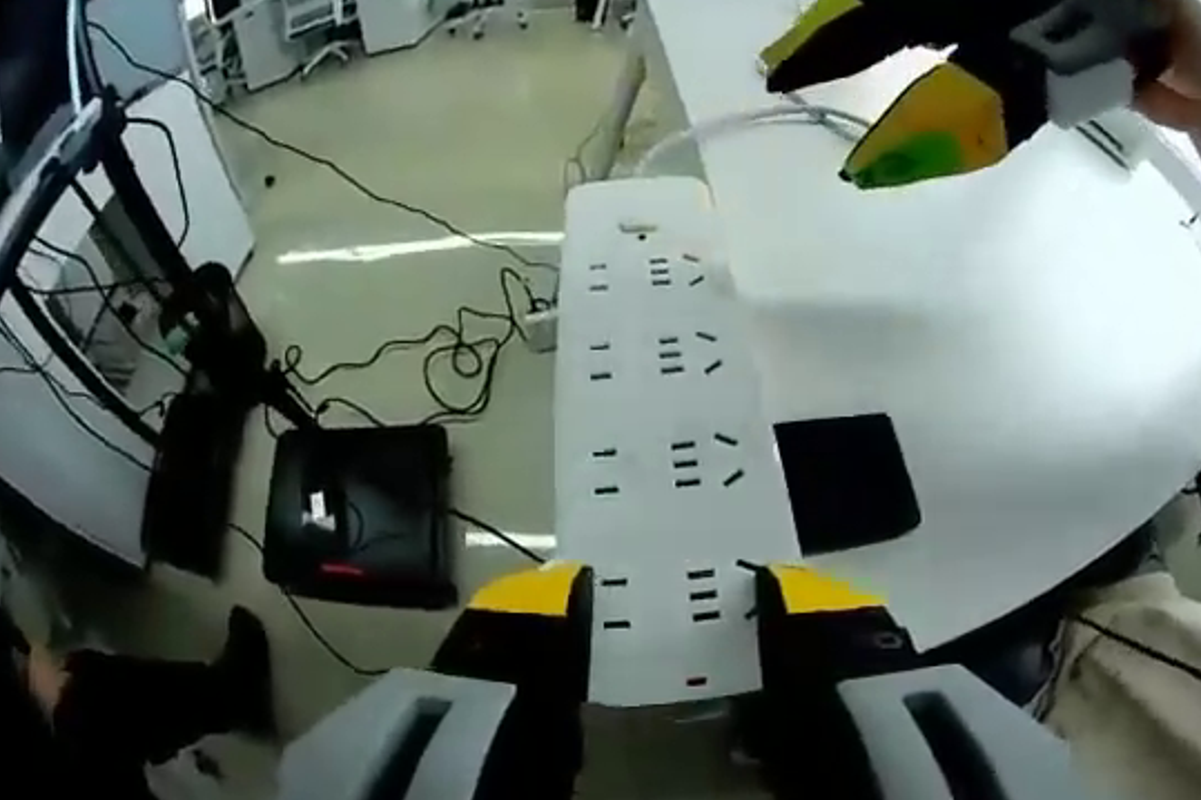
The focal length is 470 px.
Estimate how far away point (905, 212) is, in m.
0.272
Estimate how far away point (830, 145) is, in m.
0.311
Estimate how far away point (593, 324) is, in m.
0.176
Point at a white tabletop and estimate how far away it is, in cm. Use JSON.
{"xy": [997, 346], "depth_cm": 21.2}
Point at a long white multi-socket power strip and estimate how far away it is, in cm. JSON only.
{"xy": [658, 408], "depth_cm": 15.5}
